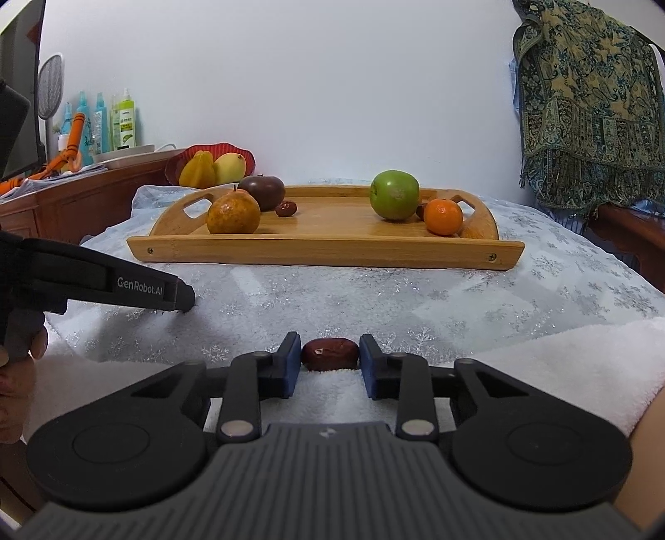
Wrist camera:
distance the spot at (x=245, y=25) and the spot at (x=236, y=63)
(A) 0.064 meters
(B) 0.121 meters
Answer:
B
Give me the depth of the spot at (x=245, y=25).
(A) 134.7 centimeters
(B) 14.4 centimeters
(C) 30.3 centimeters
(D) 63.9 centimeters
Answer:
D
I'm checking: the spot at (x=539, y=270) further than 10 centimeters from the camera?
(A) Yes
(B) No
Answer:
A
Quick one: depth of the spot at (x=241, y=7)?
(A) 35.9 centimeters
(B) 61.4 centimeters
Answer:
B
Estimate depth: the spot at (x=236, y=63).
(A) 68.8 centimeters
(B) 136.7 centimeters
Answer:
A
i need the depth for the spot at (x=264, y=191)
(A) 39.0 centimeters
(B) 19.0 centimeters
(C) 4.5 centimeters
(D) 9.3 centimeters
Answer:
A
